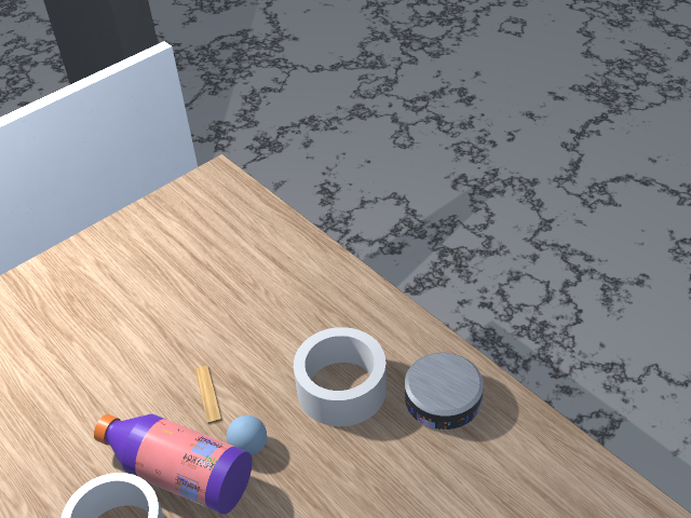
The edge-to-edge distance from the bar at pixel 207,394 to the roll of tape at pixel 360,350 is 9 cm.
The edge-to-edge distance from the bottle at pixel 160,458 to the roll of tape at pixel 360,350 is 9 cm.
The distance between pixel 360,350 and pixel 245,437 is 17 cm.
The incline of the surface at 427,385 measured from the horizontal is 0 degrees.
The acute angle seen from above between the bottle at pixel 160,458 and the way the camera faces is 61 degrees.
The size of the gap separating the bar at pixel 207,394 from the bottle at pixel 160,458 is 4 cm.
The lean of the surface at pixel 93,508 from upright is 0 degrees.
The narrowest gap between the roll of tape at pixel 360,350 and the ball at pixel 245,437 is 5 cm.
